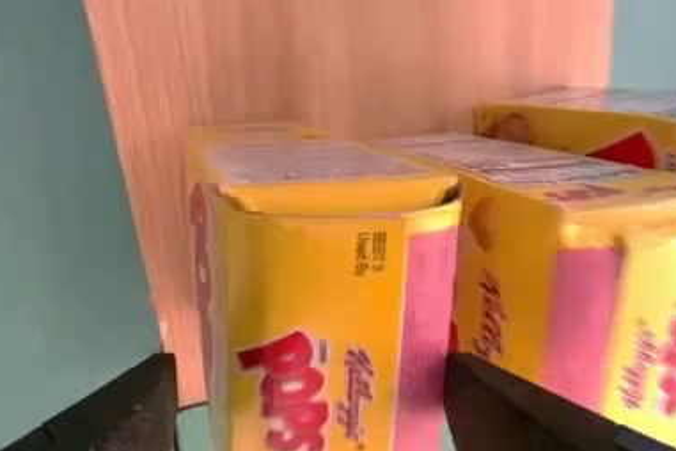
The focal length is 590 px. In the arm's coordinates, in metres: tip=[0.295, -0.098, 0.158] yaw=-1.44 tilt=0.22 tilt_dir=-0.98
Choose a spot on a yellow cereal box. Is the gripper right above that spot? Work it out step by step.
Yellow cereal box: pixel (322, 215)
Going straight down, the gripper lands at: (331, 384)
Gap right in the image ≈ -0.005 m
Gap up in the image ≈ 0.033 m
Image right, in the arm's axes = (cos(yaw), sin(yaw)) = (cos(-1.44), sin(-1.44)) = (0.130, -0.991)
Image up, in the arm's axes = (-sin(yaw), cos(yaw)) = (0.991, 0.130)
Move = gap right × image right + gap up × image up = -0.005 × (0.130, -0.991) + 0.033 × (0.991, 0.130) = (0.032, 0.009) m
Goal = tip + move = (0.295, -0.098) + (0.032, 0.009) = (0.327, -0.089) m
Length of the move = √(0.032² + 0.009²) = 0.033 m
Lined up (within 0.02 m)? 0.033 ≥ 0.02, so no
